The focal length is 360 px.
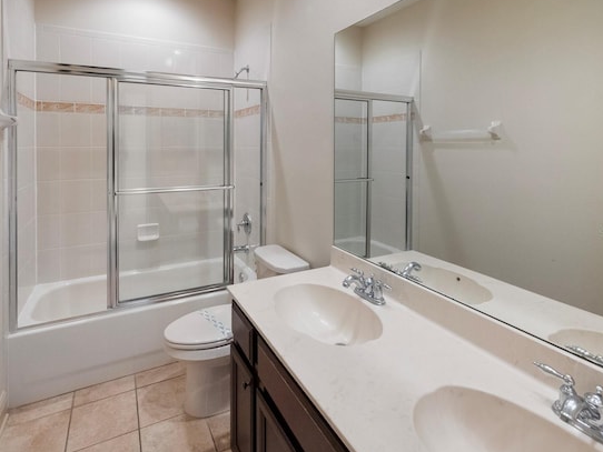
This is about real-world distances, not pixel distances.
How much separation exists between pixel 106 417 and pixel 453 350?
5.98ft

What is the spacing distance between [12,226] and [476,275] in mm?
2280

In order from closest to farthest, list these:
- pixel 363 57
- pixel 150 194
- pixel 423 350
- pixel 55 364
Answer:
pixel 423 350
pixel 363 57
pixel 55 364
pixel 150 194

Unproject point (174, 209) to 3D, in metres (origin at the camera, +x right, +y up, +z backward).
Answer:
(-0.99, 0.13, -2.74)

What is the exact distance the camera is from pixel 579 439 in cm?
72

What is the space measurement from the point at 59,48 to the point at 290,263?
2.32 meters

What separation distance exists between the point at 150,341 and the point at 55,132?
5.54ft

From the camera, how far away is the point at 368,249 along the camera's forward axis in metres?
1.65

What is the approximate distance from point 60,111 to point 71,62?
38 centimetres

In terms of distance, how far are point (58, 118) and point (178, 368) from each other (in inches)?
79.0

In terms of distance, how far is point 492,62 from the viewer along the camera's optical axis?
1.10 meters

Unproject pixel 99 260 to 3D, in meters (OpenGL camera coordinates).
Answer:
(-1.61, -0.28, -2.79)

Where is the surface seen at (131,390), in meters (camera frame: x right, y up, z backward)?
(-1.02, -0.99, -2.10)

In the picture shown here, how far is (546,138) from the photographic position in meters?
0.97

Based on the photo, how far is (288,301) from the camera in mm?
1490

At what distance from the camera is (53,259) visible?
2.64 metres

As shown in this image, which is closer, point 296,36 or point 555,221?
point 555,221

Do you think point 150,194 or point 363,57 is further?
point 150,194

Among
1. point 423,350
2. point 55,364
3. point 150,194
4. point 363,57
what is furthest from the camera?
point 150,194

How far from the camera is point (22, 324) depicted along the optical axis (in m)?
1.98

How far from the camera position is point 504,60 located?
1.07 metres

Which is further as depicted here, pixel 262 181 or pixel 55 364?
pixel 262 181

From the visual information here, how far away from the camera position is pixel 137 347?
2.28m
